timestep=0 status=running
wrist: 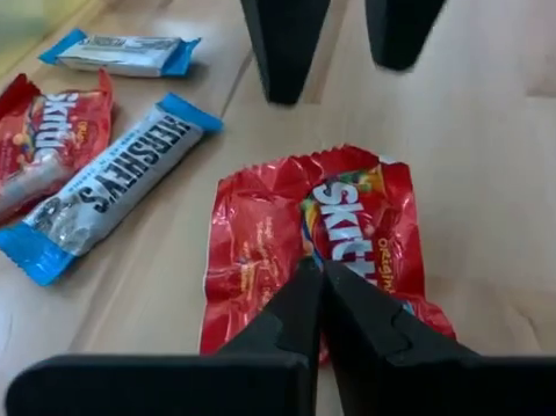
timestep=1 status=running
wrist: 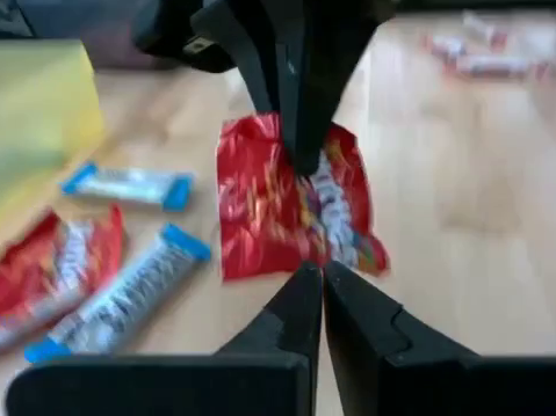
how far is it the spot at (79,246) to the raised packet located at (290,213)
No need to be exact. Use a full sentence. In the real scene, the spot at (79,246) and the raised packet located at (290,213) are separated by 143 mm, point to point.
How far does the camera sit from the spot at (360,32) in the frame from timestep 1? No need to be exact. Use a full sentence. The z-distance from the camera to the spot at (360,32) in the frame from timestep 1 is 151 mm.
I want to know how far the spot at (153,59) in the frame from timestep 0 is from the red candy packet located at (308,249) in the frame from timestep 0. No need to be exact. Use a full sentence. A straight line from the spot at (153,59) in the frame from timestep 0 to the red candy packet located at (308,249) in the frame from timestep 0 would be 143 mm long.
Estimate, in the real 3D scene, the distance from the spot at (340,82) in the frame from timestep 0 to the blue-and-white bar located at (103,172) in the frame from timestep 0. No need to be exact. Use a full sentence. The real-world distance between the spot at (340,82) in the frame from timestep 0 and the blue-and-white bar located at (103,172) in the frame from timestep 0 is approximately 114 mm.
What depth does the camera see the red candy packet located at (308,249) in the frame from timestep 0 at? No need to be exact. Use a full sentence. Relative to the camera, the red candy packet located at (308,249) in the frame from timestep 0 sits at a depth of 111 mm.
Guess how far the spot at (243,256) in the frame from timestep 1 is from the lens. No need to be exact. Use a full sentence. Measured from the camera, the spot at (243,256) in the frame from timestep 1 is 139 mm away.
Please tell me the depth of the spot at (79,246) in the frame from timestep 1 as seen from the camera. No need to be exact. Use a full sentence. Measured from the camera, the spot at (79,246) in the frame from timestep 1 is 221 mm away.
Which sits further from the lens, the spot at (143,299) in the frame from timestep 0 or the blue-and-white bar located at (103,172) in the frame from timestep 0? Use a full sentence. Between the spot at (143,299) in the frame from timestep 0 and the blue-and-white bar located at (103,172) in the frame from timestep 0, the one that lies farther from the camera is the blue-and-white bar located at (103,172) in the frame from timestep 0.
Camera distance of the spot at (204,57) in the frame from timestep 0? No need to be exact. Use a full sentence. In camera coordinates, the spot at (204,57) in the frame from timestep 0 has a depth of 211 mm.
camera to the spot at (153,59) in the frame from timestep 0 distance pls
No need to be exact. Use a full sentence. The camera is separated from the spot at (153,59) in the frame from timestep 0 by 195 mm.
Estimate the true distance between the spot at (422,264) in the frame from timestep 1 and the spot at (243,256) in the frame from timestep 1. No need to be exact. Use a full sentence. Between the spot at (422,264) in the frame from timestep 1 and the spot at (243,256) in the frame from timestep 1, the distance is 107 mm.
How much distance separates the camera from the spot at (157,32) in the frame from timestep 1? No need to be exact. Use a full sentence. Measured from the camera, the spot at (157,32) in the frame from timestep 1 is 186 mm away.
